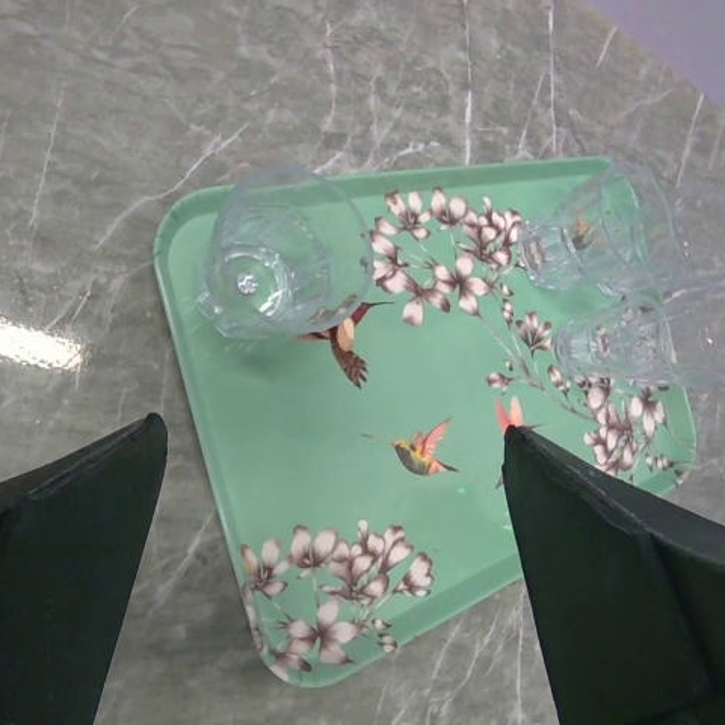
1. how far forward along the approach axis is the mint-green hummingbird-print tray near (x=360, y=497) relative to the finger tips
It's 0.101 m.
